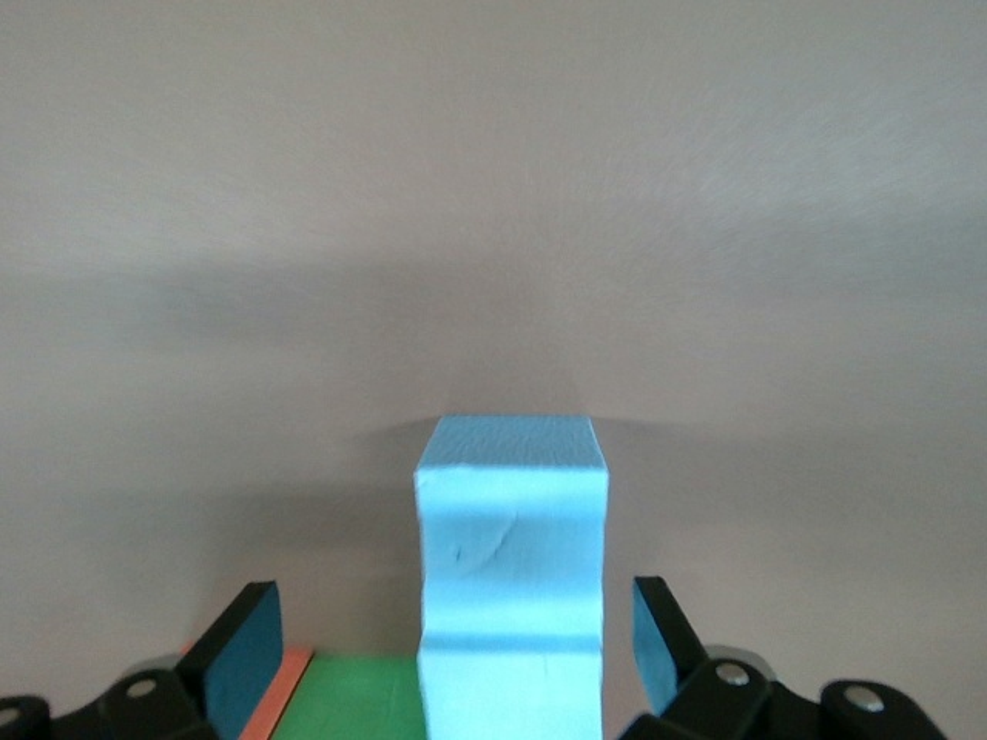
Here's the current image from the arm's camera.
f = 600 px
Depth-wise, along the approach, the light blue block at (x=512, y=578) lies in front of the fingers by 1.0 in.
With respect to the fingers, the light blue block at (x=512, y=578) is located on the right.
